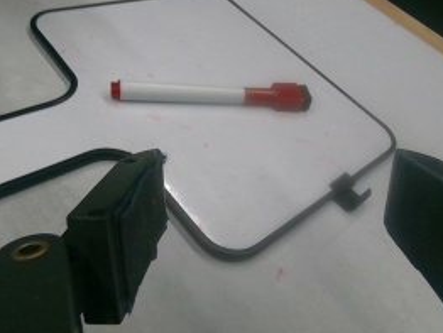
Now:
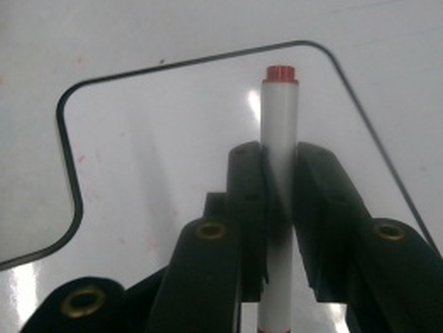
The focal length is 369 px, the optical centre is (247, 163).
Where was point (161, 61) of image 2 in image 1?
[104, 2]
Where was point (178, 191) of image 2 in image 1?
[146, 66]
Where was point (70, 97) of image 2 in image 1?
[38, 19]
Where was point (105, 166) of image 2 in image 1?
[83, 55]
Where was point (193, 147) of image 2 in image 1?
[148, 43]
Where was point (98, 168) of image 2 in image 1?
[78, 56]
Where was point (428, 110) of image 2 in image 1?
[303, 25]
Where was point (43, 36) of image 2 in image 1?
out of view
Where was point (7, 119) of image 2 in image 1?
out of view
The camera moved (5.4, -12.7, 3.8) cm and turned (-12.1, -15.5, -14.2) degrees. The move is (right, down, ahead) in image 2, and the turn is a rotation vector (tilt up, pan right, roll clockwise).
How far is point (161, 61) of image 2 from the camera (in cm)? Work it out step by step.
Same point in image 1: (104, 2)
Lens distortion: small
With the camera's turn undone = (104, 2) rotated by (12.1, 15.5, 14.2) degrees = (255, -111)
Disparity in y = -111 - 61 = -172 px
Pixels from centre = -111 - 163 = -274 px
Depth = (focal length × move down - pixels from centre × move ahead) / disparity = (369 × (-12.7) - (-274) × 3.8) / (-172) = (-4686.3 - (-1041.2)) / (-172) = -3645.1 / (-172) = 21.2 cm
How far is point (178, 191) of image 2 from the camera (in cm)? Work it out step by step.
Same point in image 1: (146, 66)
Lens distortion: small
With the camera's turn undone = (146, 66) rotated by (12.1, 15.5, 14.2) degrees = (282, -30)
Disparity in y = -30 - 191 = -221 px
Pixels from centre = -30 - 163 = -193 px
Depth = (focal length × move down - pixels from centre × move ahead) / disparity = (369 × (-12.7) - (-193) × 3.8) / (-221) = (-4686.3 - (-733.4)) / (-221) = -3952.9 / (-221) = 17.9 cm
